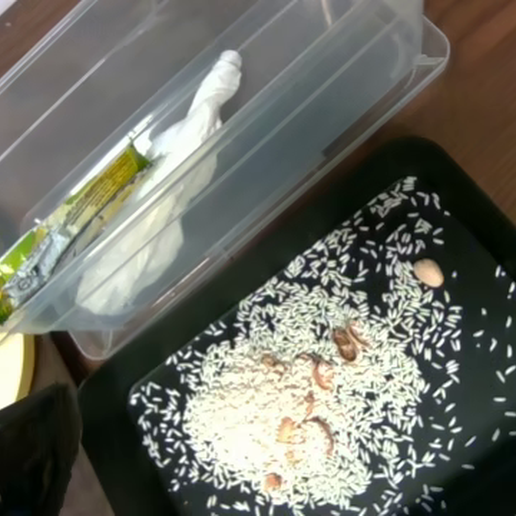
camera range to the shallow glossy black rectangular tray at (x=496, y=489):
244 millimetres
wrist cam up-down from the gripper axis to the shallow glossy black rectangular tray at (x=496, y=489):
143 millimetres down
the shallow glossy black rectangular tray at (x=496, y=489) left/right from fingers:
102 millimetres right
